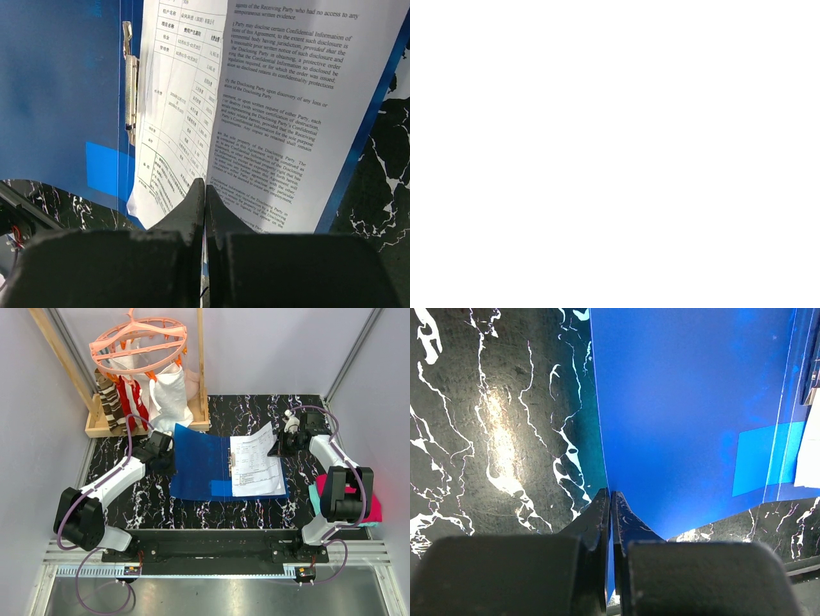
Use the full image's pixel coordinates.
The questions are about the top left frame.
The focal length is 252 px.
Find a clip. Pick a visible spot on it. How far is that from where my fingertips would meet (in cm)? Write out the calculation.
Where the fingertips would meet: pixel (204, 189), depth: about 14.9 cm
Clip: pixel (131, 83), depth: about 26.5 cm
Forward = object depth - fingertip depth = 26.5 - 14.9 = 11.6 cm
Right of the fingertips: about -7.9 cm
Down from the fingertips: about -9.7 cm
Distance = sqrt(forward^2 + right^2 + down^2) = sqrt(11.6^2 + (-7.9)^2 + (-9.7)^2) = 17.1 cm
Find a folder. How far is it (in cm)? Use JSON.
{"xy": [57, 83], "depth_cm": 34.7}
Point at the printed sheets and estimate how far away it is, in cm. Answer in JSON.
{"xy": [269, 96], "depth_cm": 20.6}
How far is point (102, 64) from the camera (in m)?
0.294
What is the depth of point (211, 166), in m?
0.244
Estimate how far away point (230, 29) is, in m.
0.198
